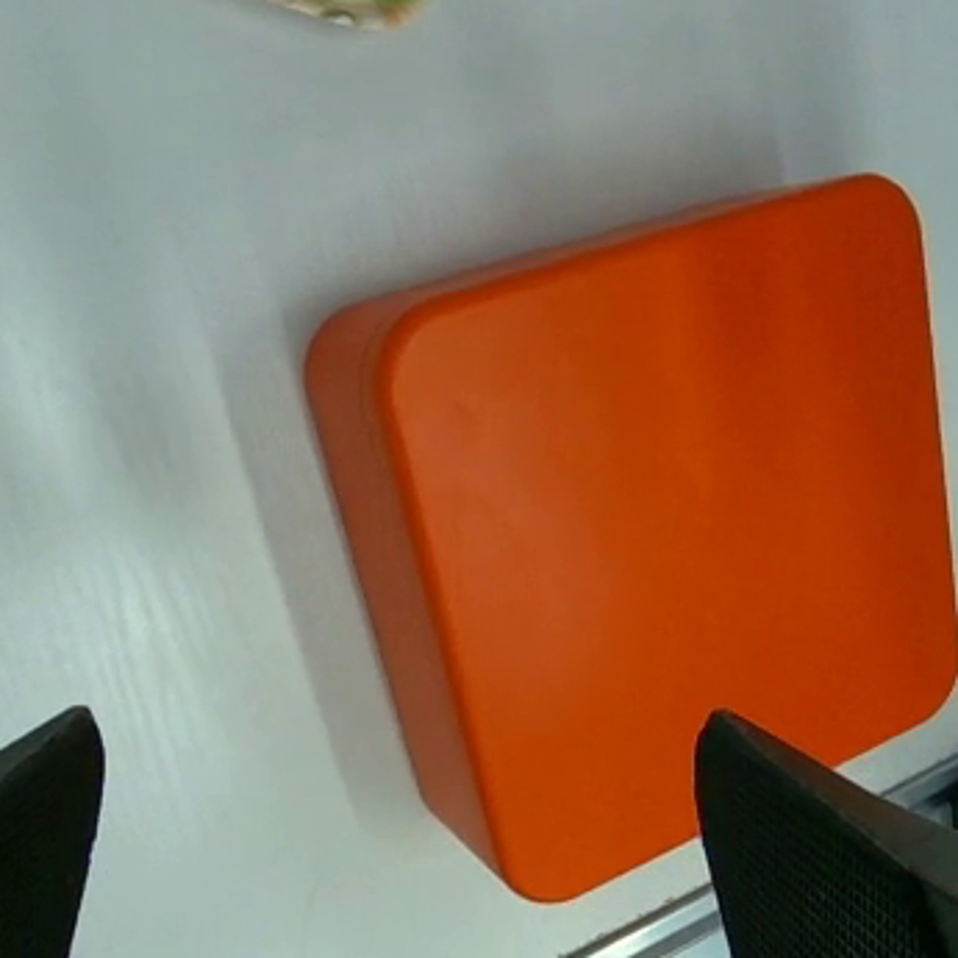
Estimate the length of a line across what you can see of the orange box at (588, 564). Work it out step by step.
True span ≈ 18.8 cm
Edge pixels: (377, 624), (941, 466)
Span in pixels = √((941 − 377)² + (624 − 466)²) = 586 px
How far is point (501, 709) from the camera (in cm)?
30.5
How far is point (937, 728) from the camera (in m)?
0.47
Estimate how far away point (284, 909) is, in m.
0.37
